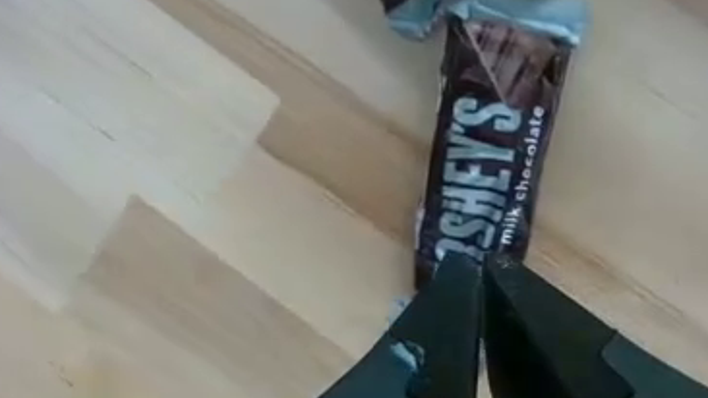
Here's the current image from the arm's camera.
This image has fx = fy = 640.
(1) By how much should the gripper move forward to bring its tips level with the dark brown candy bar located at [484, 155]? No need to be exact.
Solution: Approximately 0.03 meters.
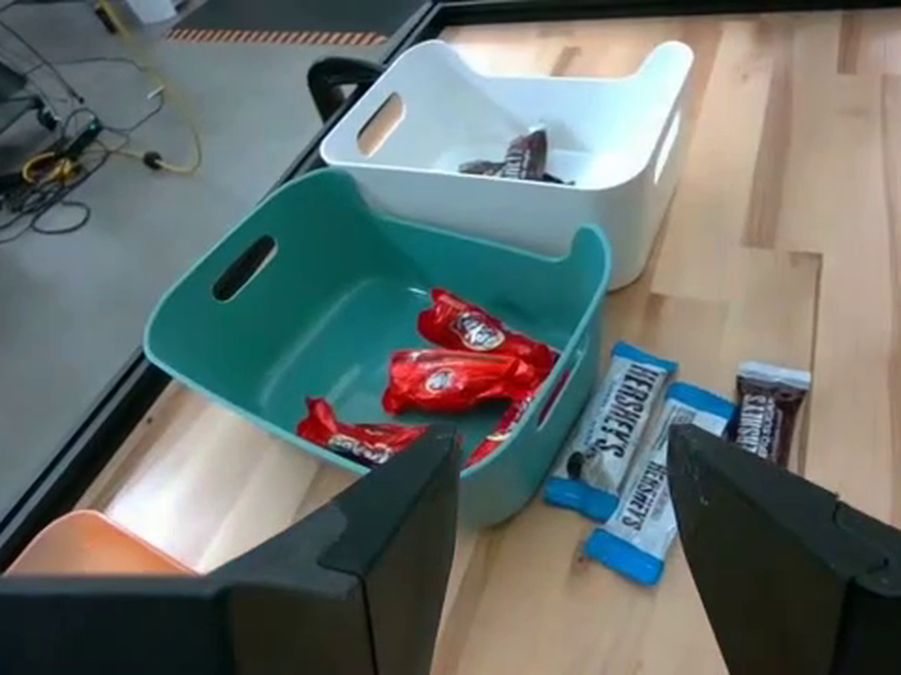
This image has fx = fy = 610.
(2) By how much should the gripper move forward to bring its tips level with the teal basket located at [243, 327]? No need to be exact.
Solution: Approximately 0.22 meters.
